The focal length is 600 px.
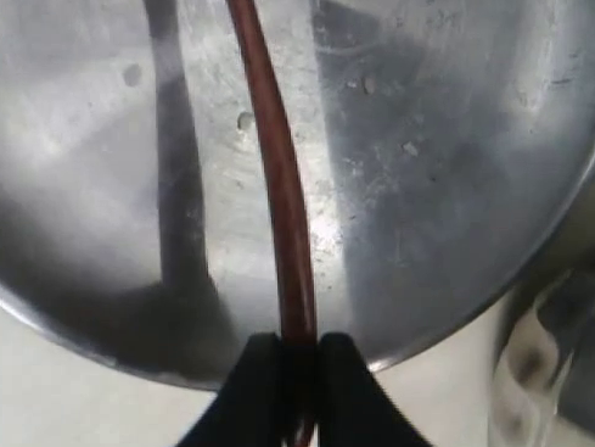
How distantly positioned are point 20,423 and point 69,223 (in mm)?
53

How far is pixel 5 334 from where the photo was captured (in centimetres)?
13.8

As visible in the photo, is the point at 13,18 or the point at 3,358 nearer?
the point at 13,18

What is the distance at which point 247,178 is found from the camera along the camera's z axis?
0.147 m

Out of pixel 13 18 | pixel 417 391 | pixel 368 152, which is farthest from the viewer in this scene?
pixel 417 391

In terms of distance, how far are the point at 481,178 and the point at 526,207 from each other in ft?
0.051

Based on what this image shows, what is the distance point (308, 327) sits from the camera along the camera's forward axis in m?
0.111

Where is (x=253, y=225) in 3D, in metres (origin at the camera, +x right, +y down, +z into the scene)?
(-0.011, 0.001, 0.149)

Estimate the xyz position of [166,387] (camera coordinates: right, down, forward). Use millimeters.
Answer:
(-34, 43, 156)

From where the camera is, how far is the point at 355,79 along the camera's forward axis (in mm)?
156

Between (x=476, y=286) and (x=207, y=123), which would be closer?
(x=207, y=123)

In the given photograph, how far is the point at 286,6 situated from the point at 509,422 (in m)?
0.129

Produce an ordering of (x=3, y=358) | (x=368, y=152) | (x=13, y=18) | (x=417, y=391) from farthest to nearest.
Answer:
(x=417, y=391) → (x=368, y=152) → (x=3, y=358) → (x=13, y=18)

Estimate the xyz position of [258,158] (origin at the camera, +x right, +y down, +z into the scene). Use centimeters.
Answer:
(-1.0, -1.6, 14.7)

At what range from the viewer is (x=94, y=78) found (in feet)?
0.421

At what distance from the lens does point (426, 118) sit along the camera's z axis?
165 millimetres

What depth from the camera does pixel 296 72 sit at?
14.8cm

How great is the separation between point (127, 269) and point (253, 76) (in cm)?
5.1

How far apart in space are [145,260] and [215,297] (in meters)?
0.019

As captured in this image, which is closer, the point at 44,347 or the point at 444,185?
the point at 44,347

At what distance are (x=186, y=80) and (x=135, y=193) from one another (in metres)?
0.028

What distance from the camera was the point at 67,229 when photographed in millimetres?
126

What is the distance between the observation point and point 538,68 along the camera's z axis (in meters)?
0.170
